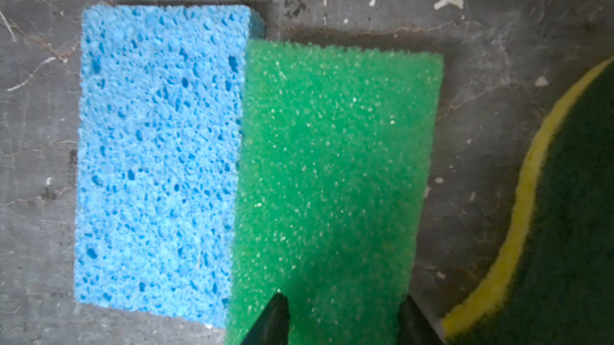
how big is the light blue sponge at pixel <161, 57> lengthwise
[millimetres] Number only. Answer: 119
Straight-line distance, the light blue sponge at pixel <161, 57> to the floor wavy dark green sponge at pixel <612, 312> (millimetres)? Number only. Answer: 175
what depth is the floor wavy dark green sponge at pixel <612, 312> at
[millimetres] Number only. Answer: 76
